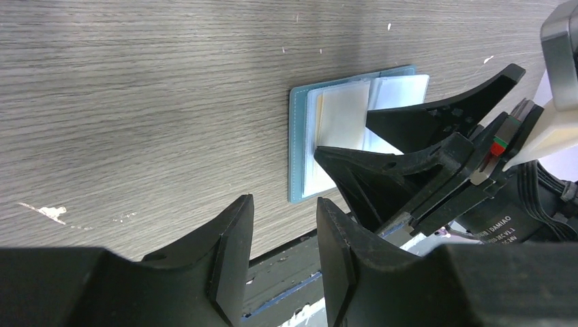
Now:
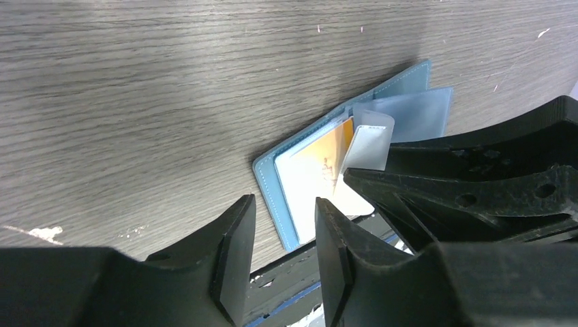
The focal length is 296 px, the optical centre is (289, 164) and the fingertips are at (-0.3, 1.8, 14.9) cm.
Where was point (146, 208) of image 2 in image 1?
[138, 196]
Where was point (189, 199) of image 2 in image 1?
[175, 191]
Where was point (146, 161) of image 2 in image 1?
[139, 154]
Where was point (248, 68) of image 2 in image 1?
[225, 79]
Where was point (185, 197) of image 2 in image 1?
[172, 188]
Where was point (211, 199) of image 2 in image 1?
[195, 192]
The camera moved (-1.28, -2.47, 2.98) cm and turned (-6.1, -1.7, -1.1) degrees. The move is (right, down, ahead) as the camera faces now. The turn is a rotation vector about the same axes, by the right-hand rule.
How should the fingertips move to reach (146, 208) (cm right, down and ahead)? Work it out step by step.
Same point in image 1: (138, 196)
Lens distortion: small
With the camera's turn undone = (138, 196) rotated by (6.1, 1.7, 1.1) degrees = (149, 161)
Disparity in y = 161 - 208 = -47 px
Pixels from centre = 161 - 164 = -3 px
Depth = (focal length * move down - pixels from centre * move ahead) / disparity = (296 * (-2.47) - (-3) * 2.98) / (-47) = (-731.12 - (-8.94)) / (-47) = -722.18 / (-47) = 15.4 cm
Right of the camera = (x - centre x) * depth / focal length = (146 - 289) * 15.4 / 296 = -7.4 cm
Down from the camera = (y - centre y) * depth / focal length = (208 - 164) * 15.4 / 296 = 2.3 cm
From the fingertips = (right, down, depth) - fingertips = (-7.4, 2.3, 15.4) - (-0.3, 1.8, 14.9) = (-7.1, 0.5, 0.5) cm
Between the fingers? no
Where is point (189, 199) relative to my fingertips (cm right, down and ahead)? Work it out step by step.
Same point in image 1: (175, 191)
Lens distortion: small
With the camera's turn undone = (175, 191) rotated by (6.1, 1.7, 1.1) degrees = (185, 157)
Disparity in y = 157 - 199 = -42 px
Pixels from centre = 157 - 164 = -7 px
Depth = (focal length * move down - pixels from centre * move ahead) / disparity = (296 * (-2.47) - (-7) * 2.98) / (-42) = (-731.12 - (-20.86)) / (-42) = -710.26 / (-42) = 16.9 cm
Right of the camera = (x - centre x) * depth / focal length = (189 - 289) * 16.9 / 296 = -5.7 cm
Down from the camera = (y - centre y) * depth / focal length = (199 - 164) * 16.9 / 296 = 2.0 cm
From the fingertips = (right, down, depth) - fingertips = (-5.7, 2.0, 16.9) - (-0.3, 1.8, 14.9) = (-5.4, 0.2, 2.0) cm
Between the fingers? no
